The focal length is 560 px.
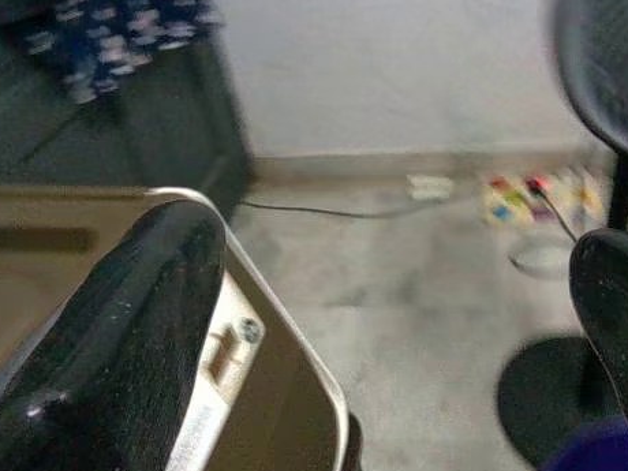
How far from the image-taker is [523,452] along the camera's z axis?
32.88 inches

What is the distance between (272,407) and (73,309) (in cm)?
25.2

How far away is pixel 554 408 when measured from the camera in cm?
86.4

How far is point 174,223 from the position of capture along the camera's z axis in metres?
0.087

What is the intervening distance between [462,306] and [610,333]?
1.017 m

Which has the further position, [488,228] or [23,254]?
[488,228]

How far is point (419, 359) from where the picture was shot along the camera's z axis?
1.000 metres

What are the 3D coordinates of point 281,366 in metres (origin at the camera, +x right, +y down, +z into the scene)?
(-0.018, 0.074, 0.322)

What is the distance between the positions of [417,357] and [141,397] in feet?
3.208

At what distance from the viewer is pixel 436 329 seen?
1.040 m

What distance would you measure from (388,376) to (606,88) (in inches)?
26.11

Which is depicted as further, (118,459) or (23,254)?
(23,254)

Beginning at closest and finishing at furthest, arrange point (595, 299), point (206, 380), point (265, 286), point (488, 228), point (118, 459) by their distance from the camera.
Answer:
point (118, 459) → point (595, 299) → point (206, 380) → point (265, 286) → point (488, 228)

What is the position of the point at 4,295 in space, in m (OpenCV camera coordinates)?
(-0.143, 0.028, 0.274)

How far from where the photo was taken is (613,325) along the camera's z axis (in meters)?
0.086

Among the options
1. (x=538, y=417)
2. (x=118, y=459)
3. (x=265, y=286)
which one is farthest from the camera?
(x=538, y=417)

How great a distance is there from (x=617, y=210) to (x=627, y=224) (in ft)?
0.075

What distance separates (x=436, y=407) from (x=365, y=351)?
171mm

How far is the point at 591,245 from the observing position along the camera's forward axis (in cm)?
9.5

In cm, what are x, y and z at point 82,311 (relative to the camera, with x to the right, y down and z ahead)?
(-2.7, 0.9, 6.8)

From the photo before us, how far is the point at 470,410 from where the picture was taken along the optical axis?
0.912 metres

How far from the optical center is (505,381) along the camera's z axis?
0.916 m

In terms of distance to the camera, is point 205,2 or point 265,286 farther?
point 205,2
